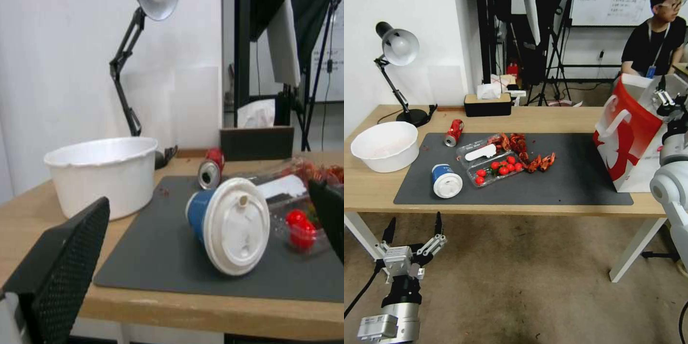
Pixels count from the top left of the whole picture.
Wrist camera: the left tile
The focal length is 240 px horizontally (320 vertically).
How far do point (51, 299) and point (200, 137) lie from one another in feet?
2.578

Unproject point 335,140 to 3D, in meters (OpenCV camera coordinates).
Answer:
(1.863, -0.274, 2.637)

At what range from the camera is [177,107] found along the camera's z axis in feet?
2.720

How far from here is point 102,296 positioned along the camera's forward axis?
0.931 ft

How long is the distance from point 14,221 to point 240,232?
0.444 m

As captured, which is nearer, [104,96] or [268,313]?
[268,313]

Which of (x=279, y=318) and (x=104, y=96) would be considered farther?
(x=104, y=96)

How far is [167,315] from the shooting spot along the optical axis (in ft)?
0.862

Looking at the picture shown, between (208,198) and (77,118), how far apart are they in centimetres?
79.2

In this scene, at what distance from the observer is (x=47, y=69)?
949 millimetres

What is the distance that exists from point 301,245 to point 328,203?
0.246 meters

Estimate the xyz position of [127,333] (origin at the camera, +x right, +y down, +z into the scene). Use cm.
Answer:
(-20.9, 56.4, 113.2)

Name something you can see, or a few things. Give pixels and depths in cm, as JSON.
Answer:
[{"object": "cup", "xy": [226, 222], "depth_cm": 26.9}, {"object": "can", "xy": [210, 171], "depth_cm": 54.3}]

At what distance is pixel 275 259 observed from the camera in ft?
1.025

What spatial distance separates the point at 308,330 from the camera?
0.229 meters

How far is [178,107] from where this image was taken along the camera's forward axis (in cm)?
82.9

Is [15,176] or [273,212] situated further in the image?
[15,176]

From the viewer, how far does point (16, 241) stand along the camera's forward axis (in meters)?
0.417
